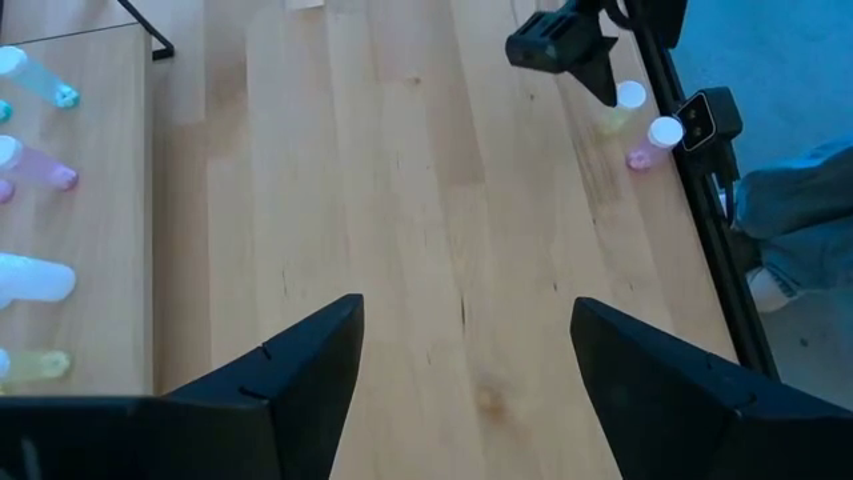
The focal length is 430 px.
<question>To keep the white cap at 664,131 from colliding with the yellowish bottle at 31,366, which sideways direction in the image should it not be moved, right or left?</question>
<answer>left</answer>
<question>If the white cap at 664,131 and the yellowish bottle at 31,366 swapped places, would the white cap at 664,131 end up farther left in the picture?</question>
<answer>yes</answer>
